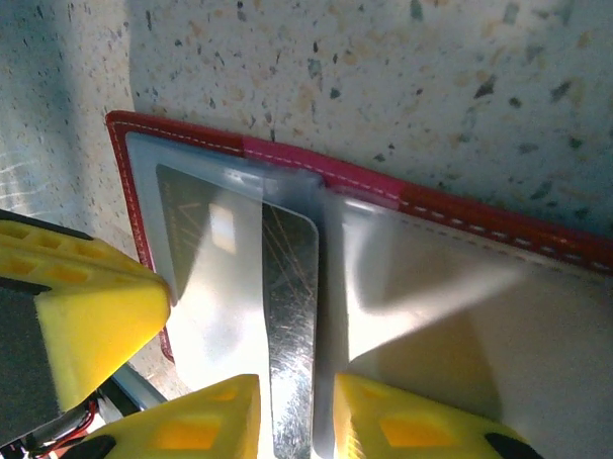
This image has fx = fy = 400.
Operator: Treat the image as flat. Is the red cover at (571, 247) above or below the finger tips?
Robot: above
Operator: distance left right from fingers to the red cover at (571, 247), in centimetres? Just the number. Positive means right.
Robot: 3.7
